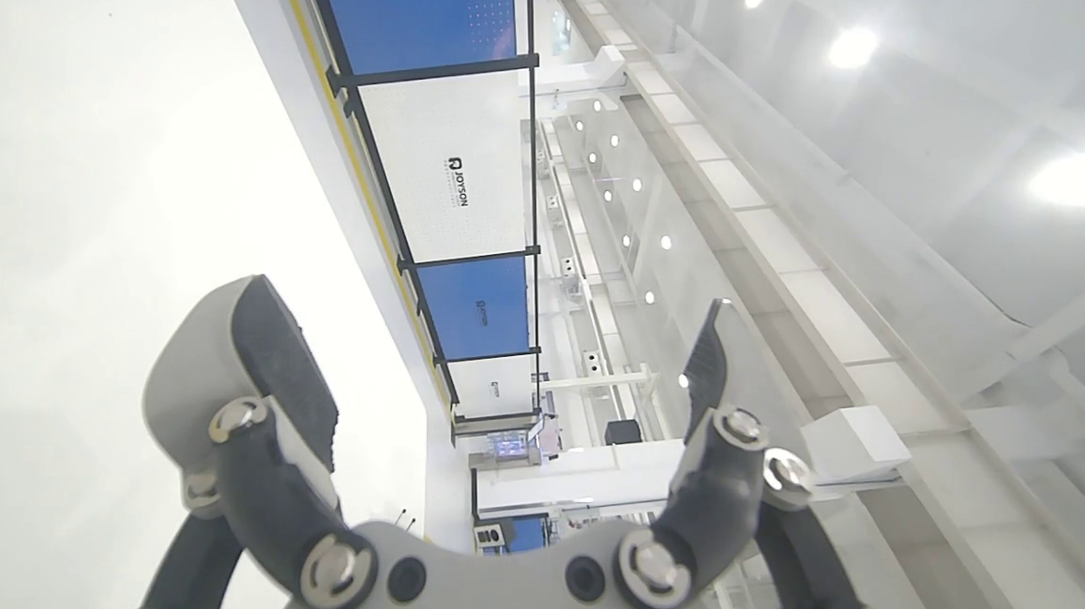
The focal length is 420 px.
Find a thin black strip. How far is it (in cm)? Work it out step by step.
Position in the image: (530, 60)
Opposite edges: (333, 83), (539, 59)
Apparent span = √((539 − 333)² + (83 − 59)²) = 207 px
Actual span ≈ 85.9 cm
Depth = focal length × actual span / apparent span = 420 × 85.9 / 207 = 174.3 cm
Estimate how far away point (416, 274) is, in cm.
233.7
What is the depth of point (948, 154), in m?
2.43
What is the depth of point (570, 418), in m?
4.49
